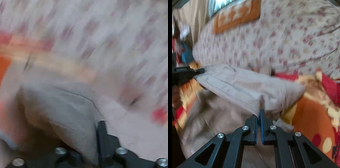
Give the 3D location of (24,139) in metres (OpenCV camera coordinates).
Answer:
(-0.067, 0.060, 0.133)

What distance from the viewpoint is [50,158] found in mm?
71

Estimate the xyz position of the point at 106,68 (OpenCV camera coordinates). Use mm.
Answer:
(55, -38, 333)

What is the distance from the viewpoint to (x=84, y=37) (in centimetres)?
30.5

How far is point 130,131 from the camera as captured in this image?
20.5 centimetres

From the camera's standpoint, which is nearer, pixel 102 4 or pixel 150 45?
pixel 102 4

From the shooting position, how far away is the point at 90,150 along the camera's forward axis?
8.9 cm

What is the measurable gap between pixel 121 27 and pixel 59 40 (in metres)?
0.154

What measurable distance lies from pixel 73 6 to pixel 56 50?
4.49 inches

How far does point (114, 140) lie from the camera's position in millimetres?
94

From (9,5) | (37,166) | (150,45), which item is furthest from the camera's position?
(150,45)

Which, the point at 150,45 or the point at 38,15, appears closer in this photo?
the point at 38,15

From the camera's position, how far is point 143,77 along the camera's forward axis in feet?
1.122

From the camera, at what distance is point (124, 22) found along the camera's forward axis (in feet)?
1.001

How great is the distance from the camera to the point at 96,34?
12.02 inches

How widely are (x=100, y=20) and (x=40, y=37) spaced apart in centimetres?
14.5

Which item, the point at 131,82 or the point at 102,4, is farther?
the point at 131,82

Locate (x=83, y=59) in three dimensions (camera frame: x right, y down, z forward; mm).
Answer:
(-2, -59, 323)

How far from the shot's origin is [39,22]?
0.285m

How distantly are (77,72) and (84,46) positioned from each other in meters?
0.062

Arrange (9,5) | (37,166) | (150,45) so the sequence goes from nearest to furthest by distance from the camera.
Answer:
(37,166)
(9,5)
(150,45)

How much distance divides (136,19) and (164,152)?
31.5 centimetres
